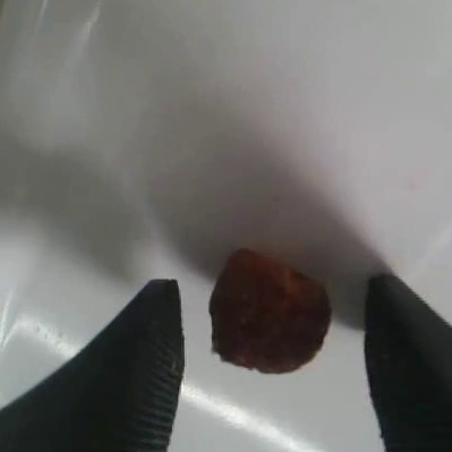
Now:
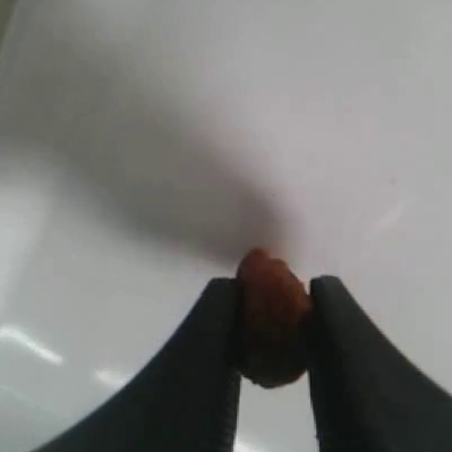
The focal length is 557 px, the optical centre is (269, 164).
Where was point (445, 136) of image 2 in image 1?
out of view
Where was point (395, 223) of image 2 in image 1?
[422, 229]
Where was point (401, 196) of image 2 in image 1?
[427, 200]
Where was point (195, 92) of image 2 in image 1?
[200, 98]
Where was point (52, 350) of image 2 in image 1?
hidden
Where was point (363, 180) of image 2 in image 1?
[384, 184]
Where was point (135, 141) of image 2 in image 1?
[140, 152]
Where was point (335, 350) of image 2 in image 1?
on the gripper
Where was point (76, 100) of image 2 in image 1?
[77, 112]
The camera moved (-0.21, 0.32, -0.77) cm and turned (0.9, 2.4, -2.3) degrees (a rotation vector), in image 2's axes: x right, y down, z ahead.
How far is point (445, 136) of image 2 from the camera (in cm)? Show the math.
Match in image 1: out of view, so can't triangulate
Depth by eye ≈ 11.5 cm
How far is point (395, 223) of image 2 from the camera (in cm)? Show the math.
Match in image 1: (422, 229)
Lens distortion: small
Without the rotation = (422, 229) rotated by (-0.9, -2.4, 2.3) degrees = (395, 243)
Disparity in y = 243 − 223 = 20 px
Pixels from centre = 243 − 164 = 79 px
Depth = (focal length × move down − pixels from centre × move ahead) / disparity = (557 × 0.32 − 79 × (-0.77)) / 20 = (178.24 − (-60.83)) / 20 = 239.07 / 20 = 12.0 cm
